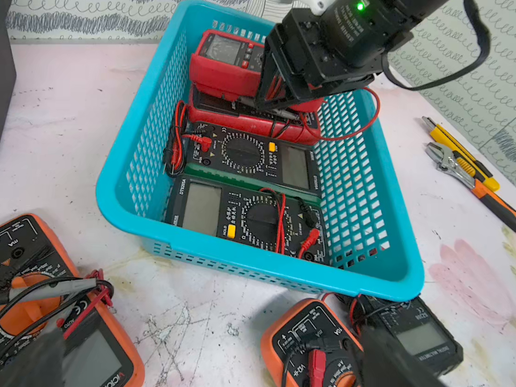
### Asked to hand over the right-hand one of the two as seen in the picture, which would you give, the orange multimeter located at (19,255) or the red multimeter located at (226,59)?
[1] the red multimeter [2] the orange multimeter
[1]

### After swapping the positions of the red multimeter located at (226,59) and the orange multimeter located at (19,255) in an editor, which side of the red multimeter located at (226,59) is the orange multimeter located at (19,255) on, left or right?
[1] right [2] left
[1]

